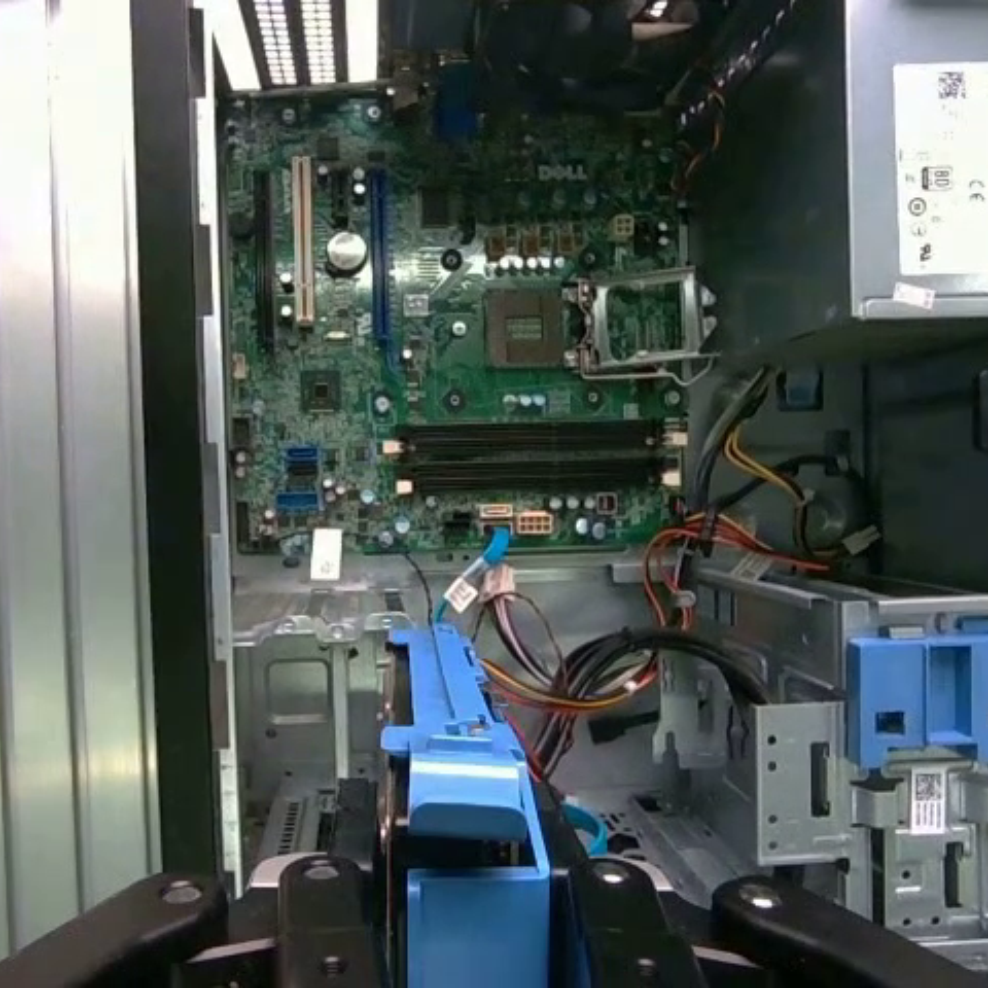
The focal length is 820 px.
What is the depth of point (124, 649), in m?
0.452
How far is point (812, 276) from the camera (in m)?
0.325
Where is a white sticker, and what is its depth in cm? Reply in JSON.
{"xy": [954, 122], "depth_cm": 29.9}
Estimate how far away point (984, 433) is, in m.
0.304
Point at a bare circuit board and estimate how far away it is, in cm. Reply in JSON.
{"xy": [418, 406], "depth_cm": 43.4}
